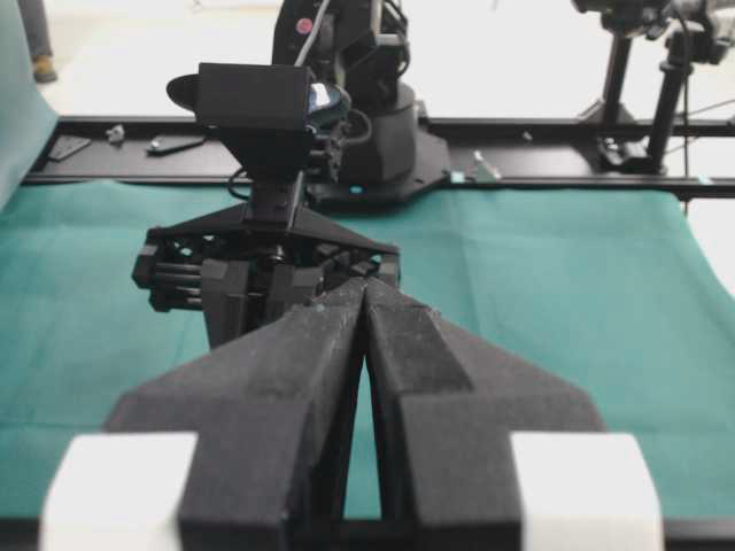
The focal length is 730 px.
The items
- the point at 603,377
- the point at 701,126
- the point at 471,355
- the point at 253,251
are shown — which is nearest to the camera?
the point at 471,355

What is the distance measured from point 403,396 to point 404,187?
0.625 metres

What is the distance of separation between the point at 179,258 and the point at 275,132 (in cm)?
9.4

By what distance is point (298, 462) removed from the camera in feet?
0.184

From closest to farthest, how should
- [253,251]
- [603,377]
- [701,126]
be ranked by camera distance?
[253,251] → [603,377] → [701,126]

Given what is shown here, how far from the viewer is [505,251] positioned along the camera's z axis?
619 mm

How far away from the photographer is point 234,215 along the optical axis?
36.5 cm

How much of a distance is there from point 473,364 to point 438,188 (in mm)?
638

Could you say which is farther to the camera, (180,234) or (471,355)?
(180,234)

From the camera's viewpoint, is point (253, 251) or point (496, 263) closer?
point (253, 251)

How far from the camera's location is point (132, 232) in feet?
2.093

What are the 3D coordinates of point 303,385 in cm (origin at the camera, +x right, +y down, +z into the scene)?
(-0.5, 1.1, 6.7)

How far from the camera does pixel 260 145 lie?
1.066 feet

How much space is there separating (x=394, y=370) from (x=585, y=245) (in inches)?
23.38

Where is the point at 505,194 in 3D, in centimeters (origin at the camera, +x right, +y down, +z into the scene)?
(14.5, -7.3, 69.7)

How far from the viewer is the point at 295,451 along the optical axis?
5.6cm

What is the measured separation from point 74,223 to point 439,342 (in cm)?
62.2

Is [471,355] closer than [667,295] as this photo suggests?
Yes

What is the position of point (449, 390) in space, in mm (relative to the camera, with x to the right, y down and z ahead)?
(8, 11, 64)

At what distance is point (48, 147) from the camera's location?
0.763m

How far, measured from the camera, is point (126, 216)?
0.659 meters

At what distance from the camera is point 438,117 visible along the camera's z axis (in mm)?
826

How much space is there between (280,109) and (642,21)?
0.515 meters
